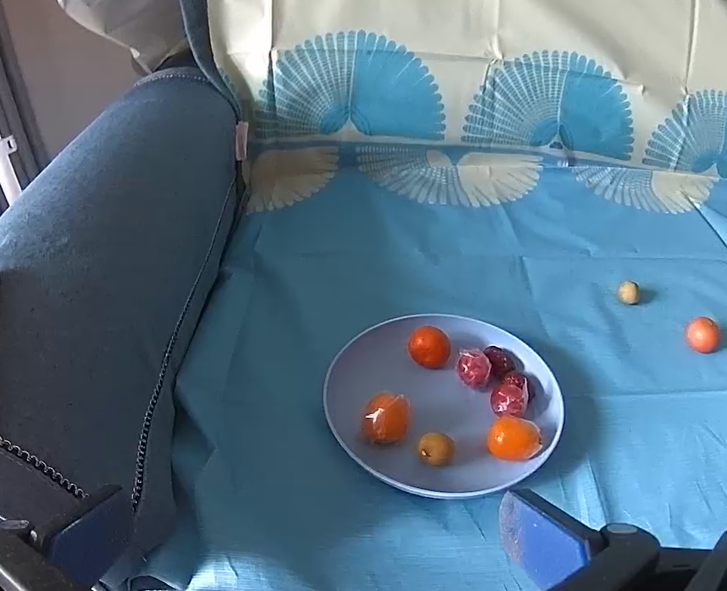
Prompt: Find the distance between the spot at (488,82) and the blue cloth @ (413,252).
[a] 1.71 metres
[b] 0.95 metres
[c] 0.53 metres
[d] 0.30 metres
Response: d

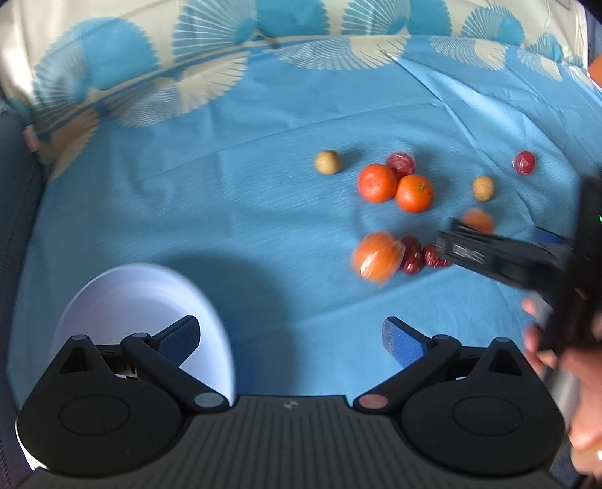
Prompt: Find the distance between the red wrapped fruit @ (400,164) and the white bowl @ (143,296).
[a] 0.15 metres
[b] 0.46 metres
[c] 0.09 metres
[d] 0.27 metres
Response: d

